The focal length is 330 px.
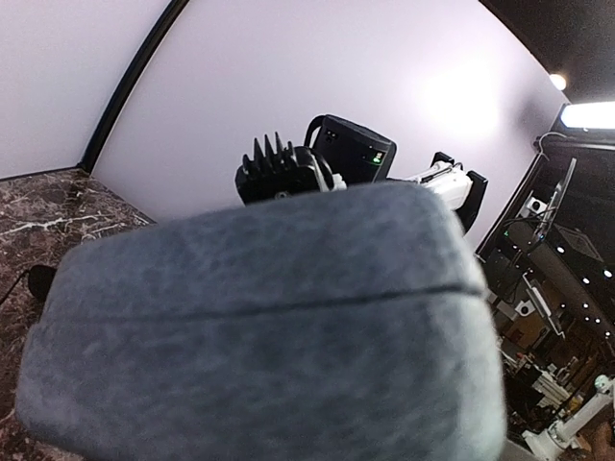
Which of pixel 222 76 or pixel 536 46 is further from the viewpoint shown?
pixel 536 46

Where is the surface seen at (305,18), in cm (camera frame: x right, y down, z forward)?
(1.4, -50.2, 66.8)

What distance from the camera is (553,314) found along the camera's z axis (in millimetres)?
585

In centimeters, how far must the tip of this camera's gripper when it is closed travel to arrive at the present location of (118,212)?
68.2

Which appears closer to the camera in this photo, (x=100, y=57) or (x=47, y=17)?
(x=47, y=17)

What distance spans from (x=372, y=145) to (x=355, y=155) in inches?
0.57

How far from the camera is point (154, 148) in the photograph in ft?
2.49

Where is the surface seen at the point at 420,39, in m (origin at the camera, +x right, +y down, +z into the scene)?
(0.291, -0.461, 0.666)

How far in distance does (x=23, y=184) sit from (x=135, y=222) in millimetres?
262

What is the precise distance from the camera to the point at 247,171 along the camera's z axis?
0.14 metres

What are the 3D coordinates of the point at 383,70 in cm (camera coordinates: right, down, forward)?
(19.8, -37.6, 69.2)

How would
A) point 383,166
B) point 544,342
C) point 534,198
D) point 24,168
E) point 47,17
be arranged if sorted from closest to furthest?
point 383,166 < point 47,17 < point 24,168 < point 534,198 < point 544,342

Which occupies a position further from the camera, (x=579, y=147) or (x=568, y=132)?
(x=568, y=132)

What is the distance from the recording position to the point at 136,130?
0.75 meters

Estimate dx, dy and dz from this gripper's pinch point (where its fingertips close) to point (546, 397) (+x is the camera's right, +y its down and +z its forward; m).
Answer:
(2.710, 1.762, 2.504)

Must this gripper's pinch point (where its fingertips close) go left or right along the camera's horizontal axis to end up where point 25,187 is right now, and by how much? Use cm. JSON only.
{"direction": "left", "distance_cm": 51.7}

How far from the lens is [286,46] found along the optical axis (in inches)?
27.11

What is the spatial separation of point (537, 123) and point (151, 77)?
1026 millimetres

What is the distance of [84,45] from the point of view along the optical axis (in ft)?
1.56

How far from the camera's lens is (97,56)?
0.54 m

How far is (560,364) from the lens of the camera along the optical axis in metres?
3.80

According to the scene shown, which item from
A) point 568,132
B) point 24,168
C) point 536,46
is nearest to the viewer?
point 24,168

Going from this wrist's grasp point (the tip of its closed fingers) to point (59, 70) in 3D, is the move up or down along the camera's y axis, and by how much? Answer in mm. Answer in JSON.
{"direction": "up", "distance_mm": 355}

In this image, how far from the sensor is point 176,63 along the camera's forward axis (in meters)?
0.70

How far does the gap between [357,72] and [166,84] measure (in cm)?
46.5

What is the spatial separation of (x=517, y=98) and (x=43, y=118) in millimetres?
1102

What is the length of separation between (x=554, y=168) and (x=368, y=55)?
588mm
